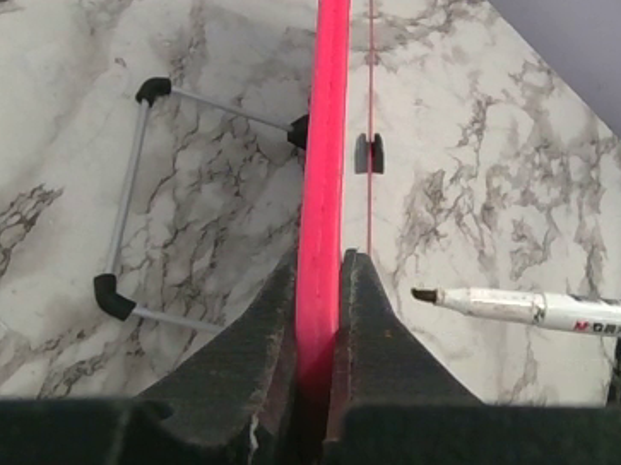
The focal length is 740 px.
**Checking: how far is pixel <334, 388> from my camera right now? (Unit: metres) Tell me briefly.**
Pixel <334, 388> sits 0.084 metres from the camera.

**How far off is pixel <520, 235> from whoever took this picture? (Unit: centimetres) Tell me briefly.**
Pixel <520, 235> lies at roughly 60.2 centimetres from the camera.

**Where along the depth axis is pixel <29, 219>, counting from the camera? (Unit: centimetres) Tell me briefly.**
From the viewpoint of this photo, pixel <29, 219> is 36.9 centimetres away.

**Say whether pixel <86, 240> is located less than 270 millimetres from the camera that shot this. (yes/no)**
No

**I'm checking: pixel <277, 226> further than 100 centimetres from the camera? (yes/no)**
No

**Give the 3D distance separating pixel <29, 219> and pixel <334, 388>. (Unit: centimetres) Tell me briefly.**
The distance separating pixel <29, 219> and pixel <334, 388> is roughly 31.8 centimetres.

